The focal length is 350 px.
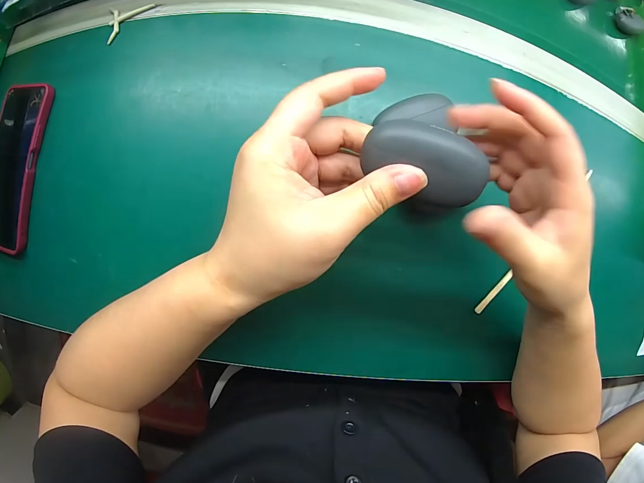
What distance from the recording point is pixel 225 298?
17.5cm

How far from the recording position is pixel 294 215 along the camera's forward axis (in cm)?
15.4

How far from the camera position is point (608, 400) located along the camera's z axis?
0.398 meters

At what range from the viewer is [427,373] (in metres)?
0.283

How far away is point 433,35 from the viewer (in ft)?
0.811

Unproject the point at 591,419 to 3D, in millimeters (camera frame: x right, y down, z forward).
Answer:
(251, 160, 215)

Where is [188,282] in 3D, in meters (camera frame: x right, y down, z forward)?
(-0.075, 0.021, 0.181)

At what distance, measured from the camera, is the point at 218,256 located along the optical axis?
0.177 m

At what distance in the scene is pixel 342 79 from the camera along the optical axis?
15.7 centimetres

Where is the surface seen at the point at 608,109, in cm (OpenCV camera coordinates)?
(29.9, -15.8, 25.7)

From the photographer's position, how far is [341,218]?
155mm

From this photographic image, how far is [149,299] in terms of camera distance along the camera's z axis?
19.0 centimetres
